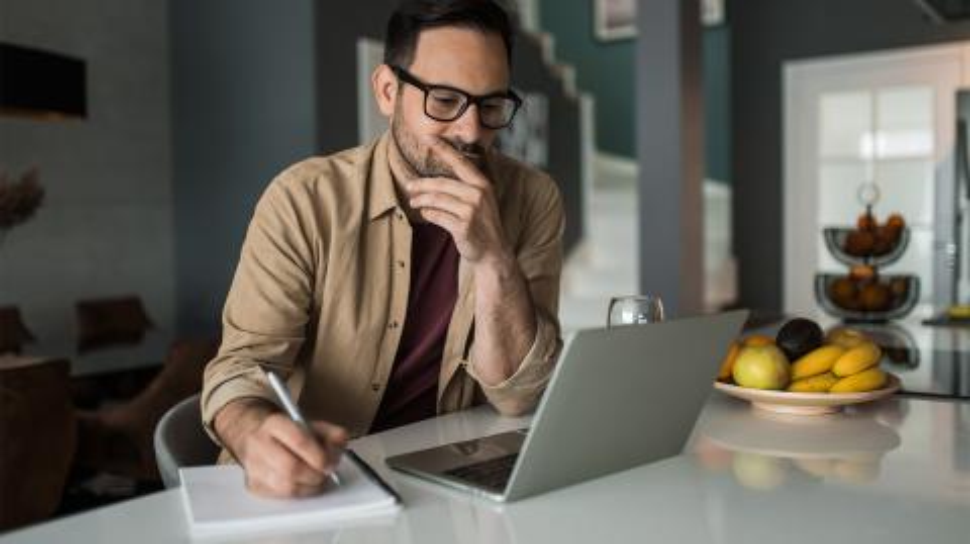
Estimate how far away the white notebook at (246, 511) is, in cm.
97.4
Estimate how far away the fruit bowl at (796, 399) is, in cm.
147.1
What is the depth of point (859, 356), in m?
1.489
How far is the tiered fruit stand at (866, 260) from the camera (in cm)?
260.7
